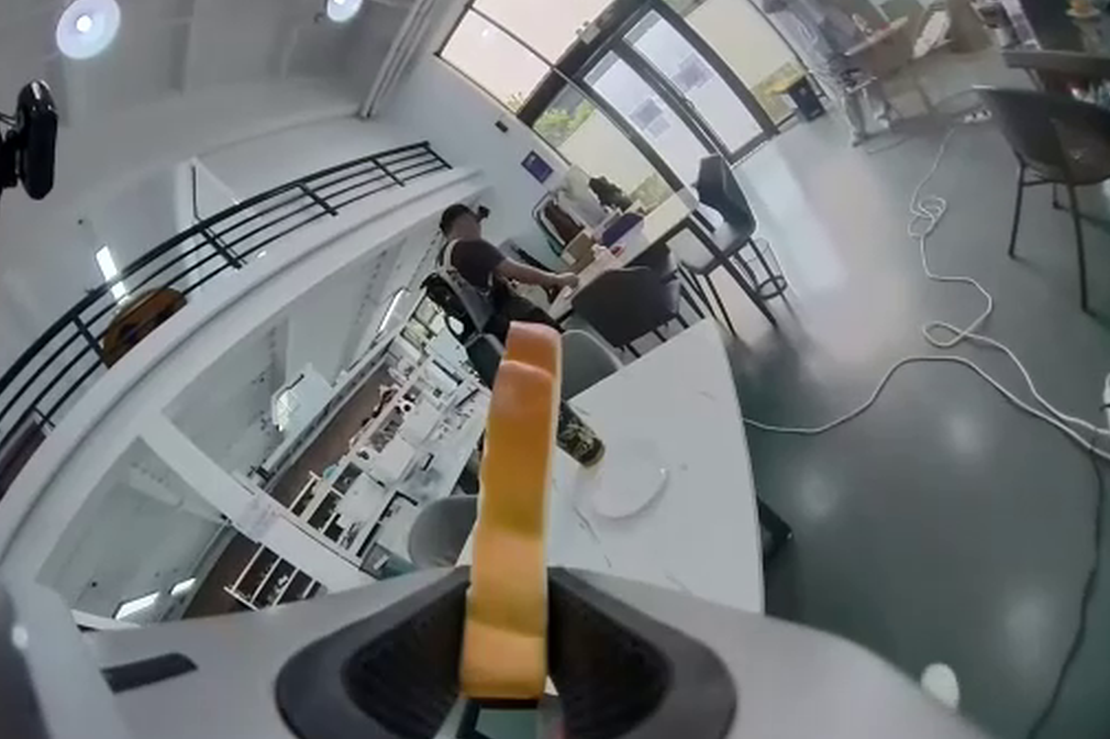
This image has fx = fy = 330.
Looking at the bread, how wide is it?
Roughly 0.022 m

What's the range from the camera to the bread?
Roughly 0.101 m

